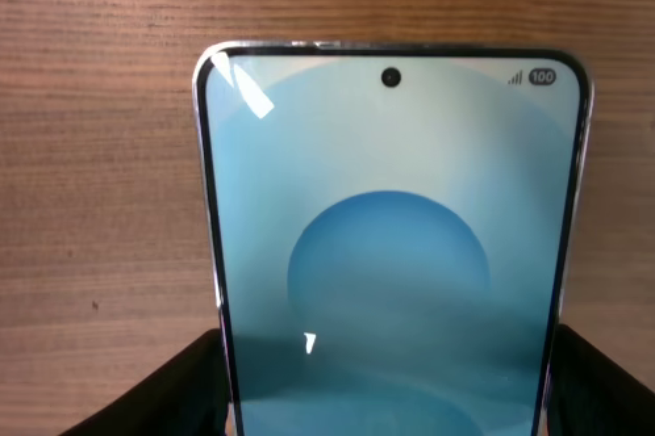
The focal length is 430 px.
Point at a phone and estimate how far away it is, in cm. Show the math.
Location: (393, 152)
Endpoints: (212, 239), (567, 239)
Apparent size = 567 − 212 = 355 px
Actual size ≈ 7.1 cm
Depth = focal length × actual size / apparent size = 430 × 7.1 / 355 = 8.6 cm
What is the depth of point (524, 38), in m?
0.144
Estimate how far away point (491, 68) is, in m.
0.075
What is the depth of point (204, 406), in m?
0.078
